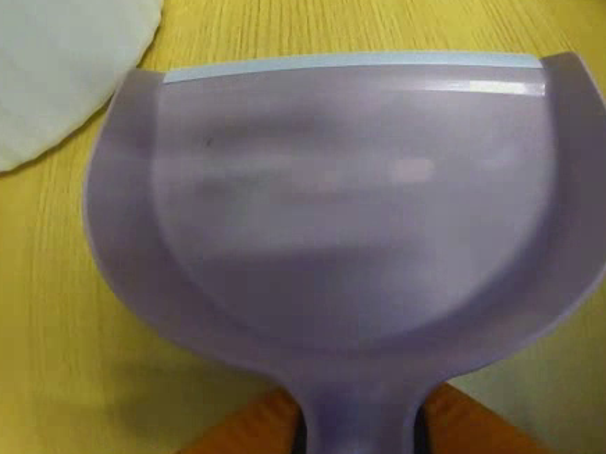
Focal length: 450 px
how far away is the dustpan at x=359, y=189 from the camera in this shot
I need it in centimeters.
Looks like 16.9 cm.
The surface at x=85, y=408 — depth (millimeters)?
That's 166 mm.
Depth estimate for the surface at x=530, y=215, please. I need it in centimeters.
About 15.5 cm.
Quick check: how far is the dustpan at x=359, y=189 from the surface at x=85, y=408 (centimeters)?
They're about 16.1 cm apart.
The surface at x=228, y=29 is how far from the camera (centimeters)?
I'd estimate 22.5 cm.
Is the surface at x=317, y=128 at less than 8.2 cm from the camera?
nope
